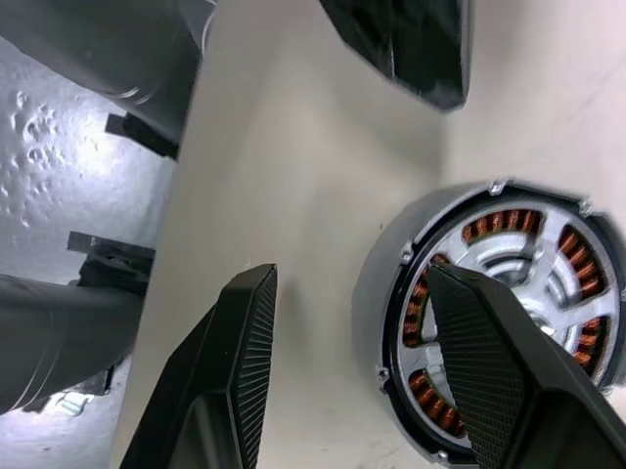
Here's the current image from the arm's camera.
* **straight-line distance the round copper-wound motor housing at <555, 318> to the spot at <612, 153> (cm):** 8.5
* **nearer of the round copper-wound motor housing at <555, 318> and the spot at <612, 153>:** round copper-wound motor housing at <555, 318>
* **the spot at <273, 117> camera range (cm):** 12.6
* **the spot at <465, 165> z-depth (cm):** 14.0
